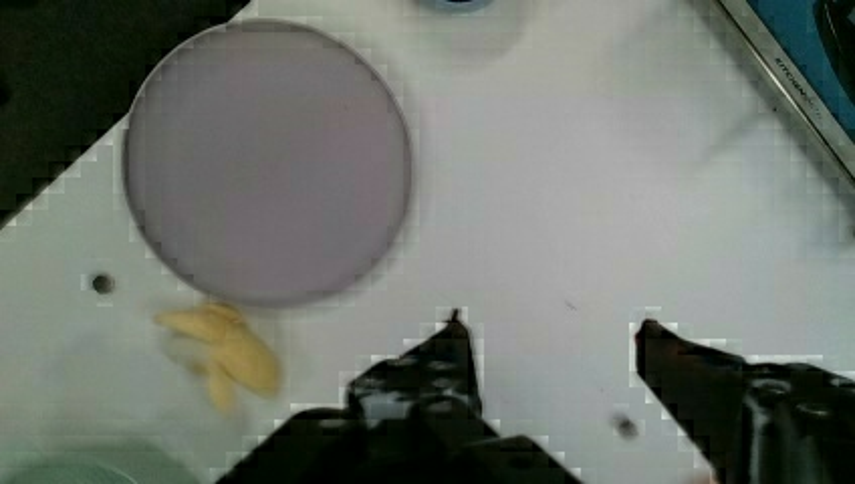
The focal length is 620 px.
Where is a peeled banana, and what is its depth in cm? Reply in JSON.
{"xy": [226, 353], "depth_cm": 50.9}
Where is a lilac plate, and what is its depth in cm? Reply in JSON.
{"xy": [267, 160], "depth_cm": 50.3}
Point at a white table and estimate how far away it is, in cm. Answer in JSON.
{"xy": [585, 172], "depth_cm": 51.2}
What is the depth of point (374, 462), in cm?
10.4
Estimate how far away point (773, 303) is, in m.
0.51
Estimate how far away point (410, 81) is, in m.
0.51
